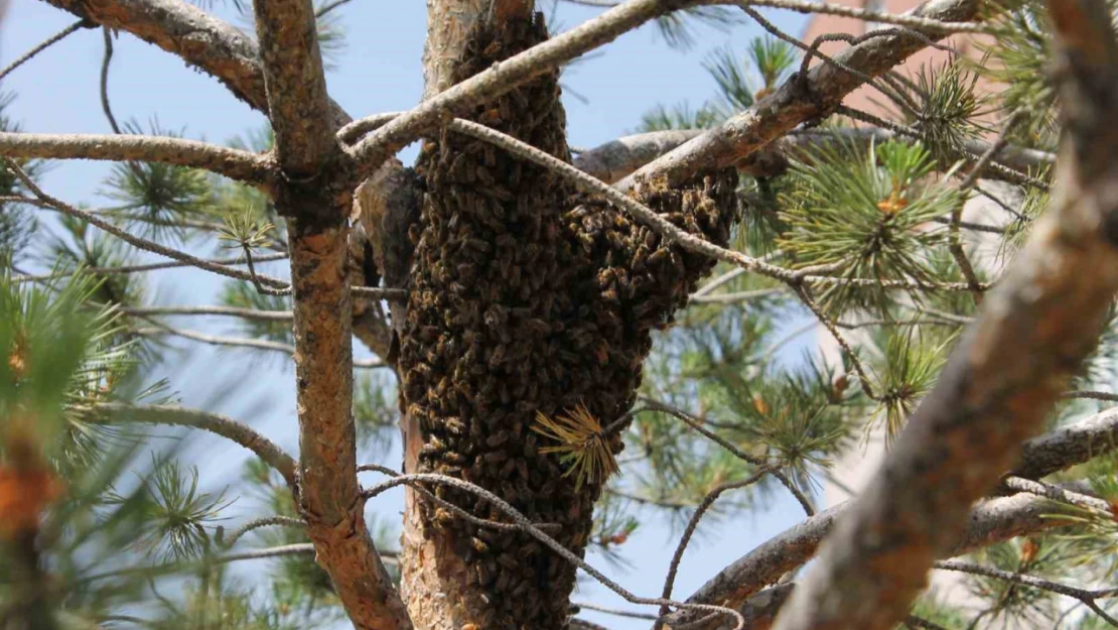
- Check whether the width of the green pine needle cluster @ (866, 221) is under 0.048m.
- Nope
